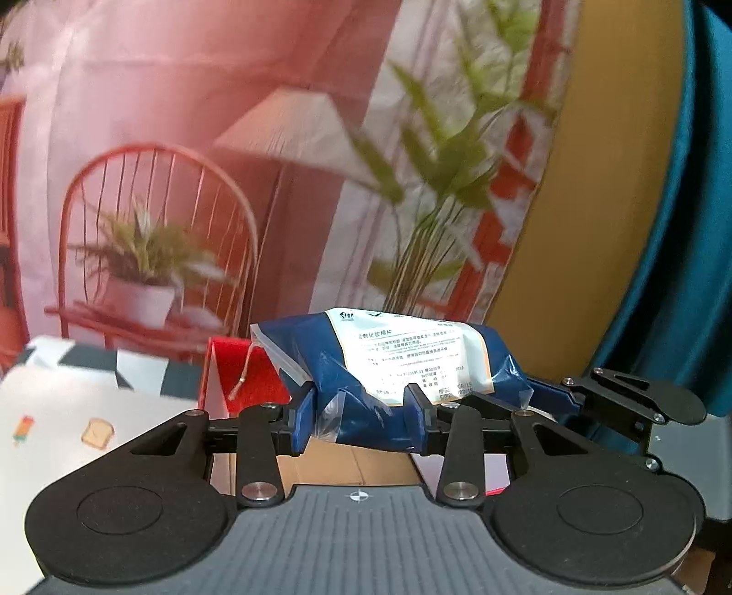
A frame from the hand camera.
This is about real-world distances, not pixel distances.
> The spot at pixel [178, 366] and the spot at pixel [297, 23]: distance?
Close to 59.4 cm.
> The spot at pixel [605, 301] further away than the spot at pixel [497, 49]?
yes
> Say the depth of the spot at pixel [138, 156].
Roughly 44.9 cm from the viewpoint.
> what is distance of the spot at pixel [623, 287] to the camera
About 59.7 cm.
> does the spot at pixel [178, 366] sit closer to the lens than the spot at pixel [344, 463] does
no
